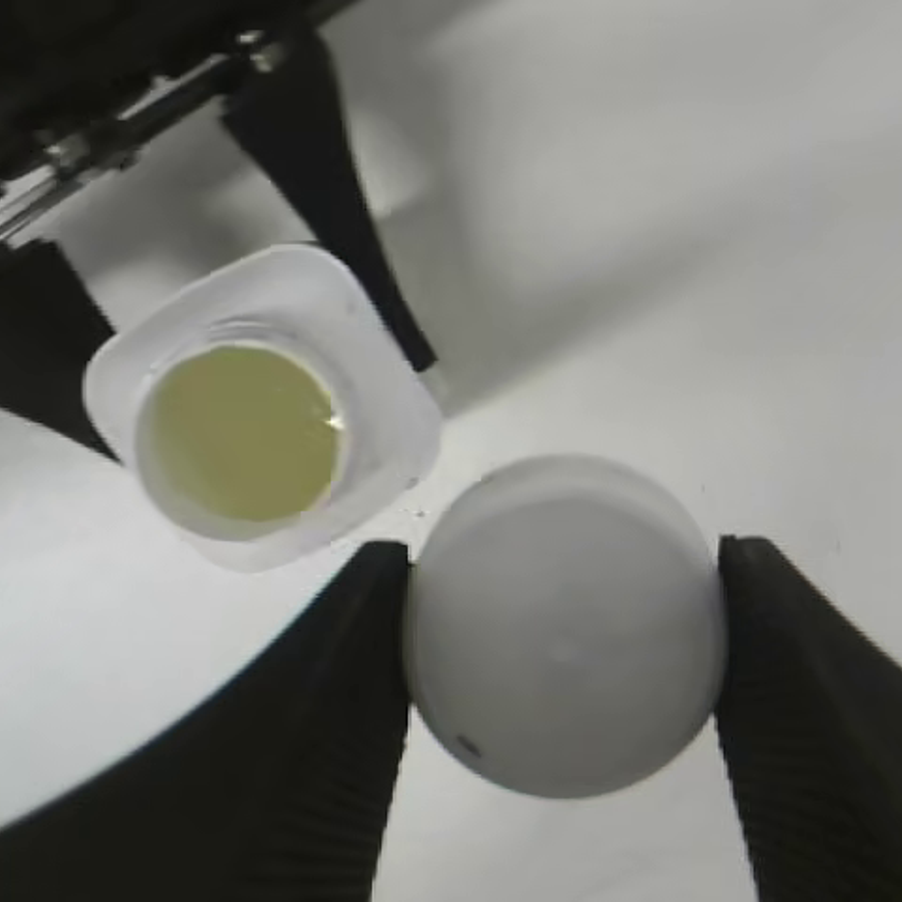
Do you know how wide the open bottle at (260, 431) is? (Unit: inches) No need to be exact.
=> ~2 inches
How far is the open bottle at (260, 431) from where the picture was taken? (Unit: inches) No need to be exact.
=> ~6 inches
